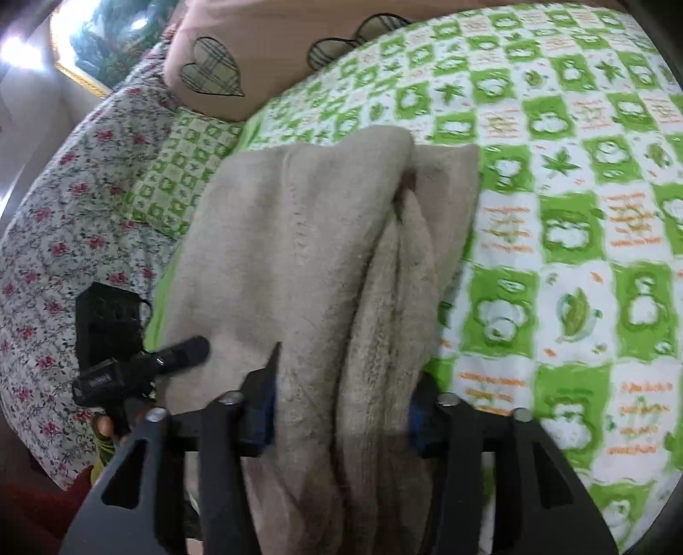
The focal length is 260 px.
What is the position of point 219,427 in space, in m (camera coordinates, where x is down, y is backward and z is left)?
(0.043, -0.062, 0.035)

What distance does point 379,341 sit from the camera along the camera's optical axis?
0.290 feet

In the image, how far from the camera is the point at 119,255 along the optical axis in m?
0.48

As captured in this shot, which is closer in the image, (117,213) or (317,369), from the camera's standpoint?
(317,369)

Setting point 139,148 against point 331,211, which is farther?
point 139,148

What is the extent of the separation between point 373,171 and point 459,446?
0.363 ft

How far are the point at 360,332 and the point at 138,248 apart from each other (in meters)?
0.69

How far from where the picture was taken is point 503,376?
0.315 feet

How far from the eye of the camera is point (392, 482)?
0.09 m

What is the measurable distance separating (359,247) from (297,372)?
0.05 meters

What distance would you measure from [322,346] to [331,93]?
36.4 cm

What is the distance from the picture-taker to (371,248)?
0.10 meters

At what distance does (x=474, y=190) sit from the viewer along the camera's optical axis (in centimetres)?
13.3

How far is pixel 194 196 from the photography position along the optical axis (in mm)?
561

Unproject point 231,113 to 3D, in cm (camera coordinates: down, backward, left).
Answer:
(-43.5, -53.9, 27.7)

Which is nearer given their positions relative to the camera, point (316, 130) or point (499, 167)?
point (499, 167)

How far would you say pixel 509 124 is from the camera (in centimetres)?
13.6
